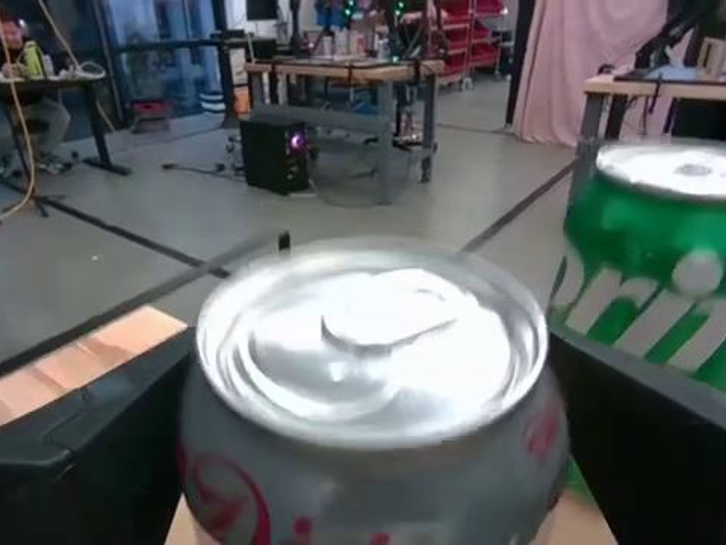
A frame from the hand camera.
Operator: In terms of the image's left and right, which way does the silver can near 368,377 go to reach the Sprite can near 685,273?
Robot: right
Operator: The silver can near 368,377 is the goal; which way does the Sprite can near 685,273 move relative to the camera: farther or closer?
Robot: closer
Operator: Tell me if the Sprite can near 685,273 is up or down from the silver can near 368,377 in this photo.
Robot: up
